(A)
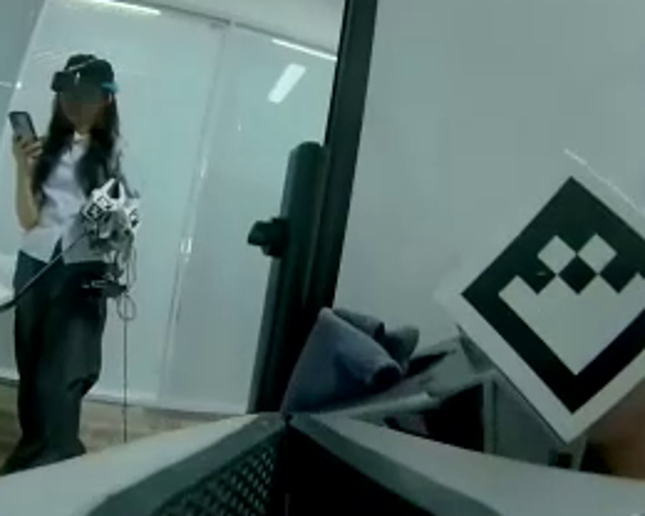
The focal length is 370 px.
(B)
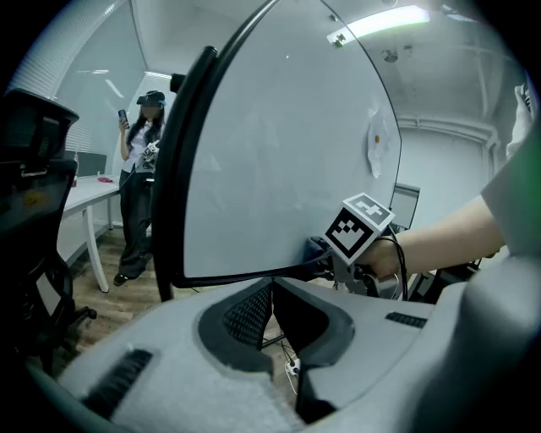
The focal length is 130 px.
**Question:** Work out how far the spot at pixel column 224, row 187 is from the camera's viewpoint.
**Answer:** approximately 0.16 metres

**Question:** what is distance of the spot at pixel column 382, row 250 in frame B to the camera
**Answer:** approximately 0.14 metres

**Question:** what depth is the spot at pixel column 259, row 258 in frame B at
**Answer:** approximately 0.23 metres

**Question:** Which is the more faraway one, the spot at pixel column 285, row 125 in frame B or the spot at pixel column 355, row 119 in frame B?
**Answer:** the spot at pixel column 355, row 119 in frame B

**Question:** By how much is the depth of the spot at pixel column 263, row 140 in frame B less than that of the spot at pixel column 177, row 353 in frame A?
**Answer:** 1.89 metres

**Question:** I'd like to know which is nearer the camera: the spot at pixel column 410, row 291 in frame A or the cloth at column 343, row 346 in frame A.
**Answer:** the cloth at column 343, row 346 in frame A

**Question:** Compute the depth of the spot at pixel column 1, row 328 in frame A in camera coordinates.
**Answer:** approximately 1.68 metres

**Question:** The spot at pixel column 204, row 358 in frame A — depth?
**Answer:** approximately 2.11 metres

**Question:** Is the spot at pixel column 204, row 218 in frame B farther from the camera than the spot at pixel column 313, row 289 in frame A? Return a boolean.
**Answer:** false

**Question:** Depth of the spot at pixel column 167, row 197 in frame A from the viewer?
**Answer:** approximately 2.00 metres

